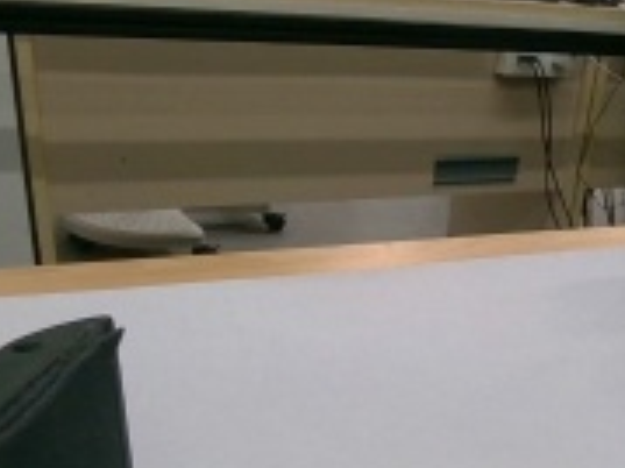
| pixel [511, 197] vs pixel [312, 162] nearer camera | pixel [312, 162] |
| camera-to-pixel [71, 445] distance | 0.3 feet |
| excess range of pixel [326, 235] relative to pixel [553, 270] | 5.9 feet |
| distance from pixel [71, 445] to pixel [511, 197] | 6.4 feet |
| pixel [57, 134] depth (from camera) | 4.7 feet |
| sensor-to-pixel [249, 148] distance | 5.0 feet |
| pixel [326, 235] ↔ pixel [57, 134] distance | 3.4 feet |
